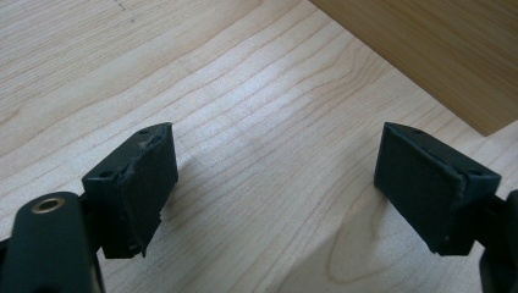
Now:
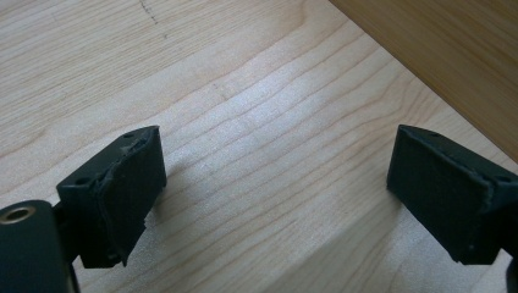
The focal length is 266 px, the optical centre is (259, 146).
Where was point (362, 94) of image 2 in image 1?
[316, 62]
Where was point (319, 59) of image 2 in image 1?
[276, 33]
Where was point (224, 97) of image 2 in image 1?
[188, 71]
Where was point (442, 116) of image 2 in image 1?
[389, 77]
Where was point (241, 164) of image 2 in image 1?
[206, 128]
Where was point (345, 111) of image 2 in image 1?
[300, 77]
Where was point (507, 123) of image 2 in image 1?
[440, 76]
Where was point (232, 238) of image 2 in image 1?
[199, 192]
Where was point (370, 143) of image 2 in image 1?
[324, 103]
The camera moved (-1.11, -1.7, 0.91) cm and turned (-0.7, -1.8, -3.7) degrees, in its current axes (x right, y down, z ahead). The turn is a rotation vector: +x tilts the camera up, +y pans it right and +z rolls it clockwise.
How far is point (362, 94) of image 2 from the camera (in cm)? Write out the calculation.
In image 1: (316, 62)
Lens distortion: small
Without the rotation = (316, 62) rotated by (0.7, 1.8, 3.7) degrees = (331, 62)
Shift in y = 62 - 94 = -32 px
Pixels from centre = 62 - 146 = -84 px
Depth = (focal length * move down - pixels from centre * move ahead) / shift = (266 * (-1.7) - (-84) * 0.91) / (-32) = (-452.2 - (-76.44)) / (-32) = -375.76 / (-32) = 11.7 cm
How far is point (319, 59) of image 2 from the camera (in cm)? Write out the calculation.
In image 1: (276, 33)
Lens distortion: small
Without the rotation = (276, 33) rotated by (0.7, 1.8, 3.7) degrees = (292, 30)
Shift in y = 30 - 59 = -29 px
Pixels from centre = 30 - 146 = -116 px
Depth = (focal length * move down - pixels from centre * move ahead) / shift = (266 * (-1.7) - (-116) * 0.91) / (-29) = (-452.2 - (-105.56)) / (-29) = -346.64 / (-29) = 12.0 cm
